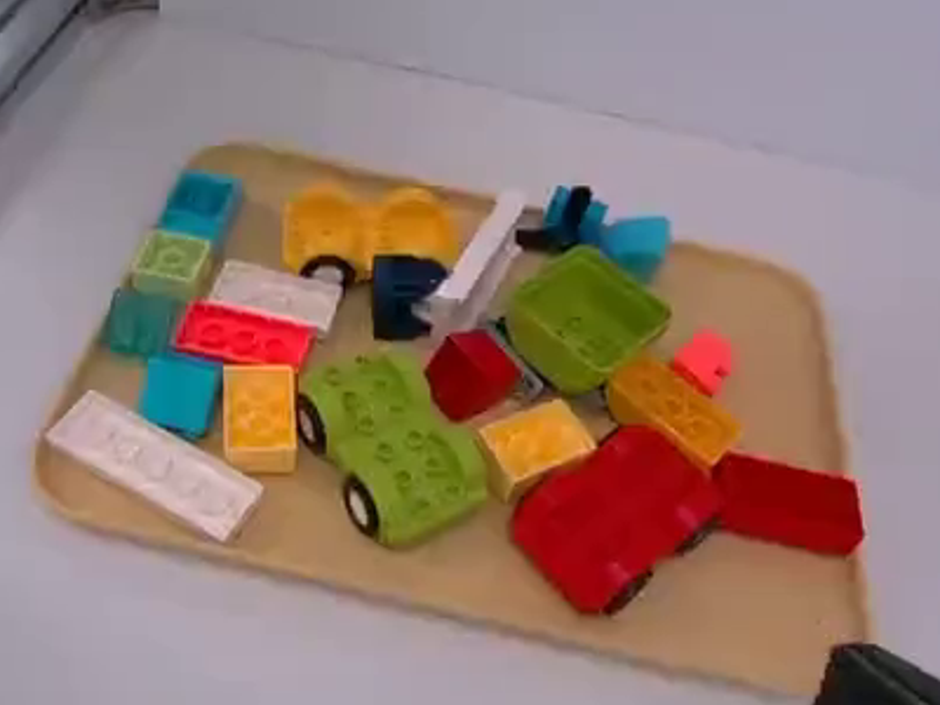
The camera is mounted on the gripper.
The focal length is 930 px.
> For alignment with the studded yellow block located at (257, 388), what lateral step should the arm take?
Looks like 58 millimetres left.
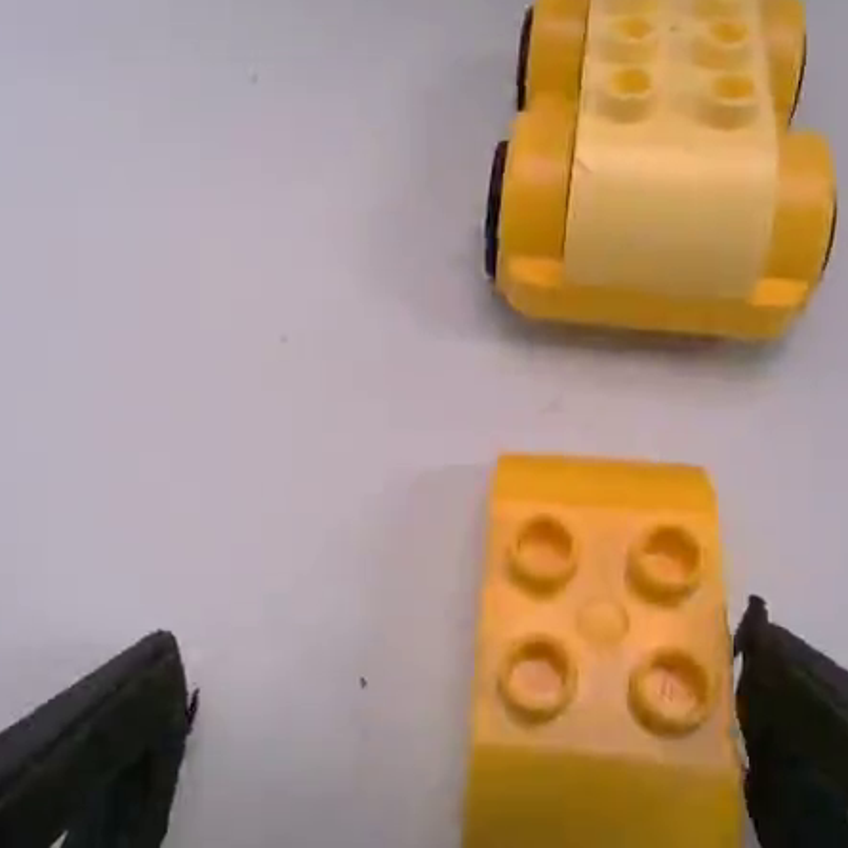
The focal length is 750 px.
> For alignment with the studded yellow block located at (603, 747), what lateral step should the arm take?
Looks like 16 millimetres right.
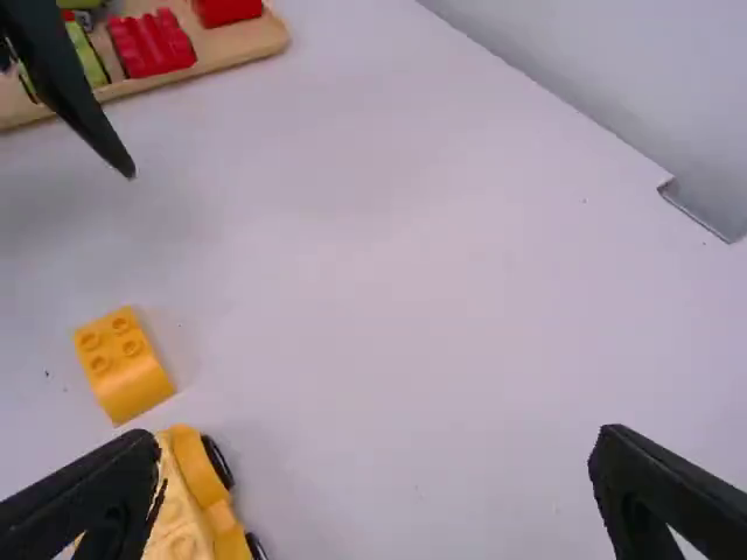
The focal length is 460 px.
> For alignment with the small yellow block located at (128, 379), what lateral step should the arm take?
Looks like 122 millimetres left.
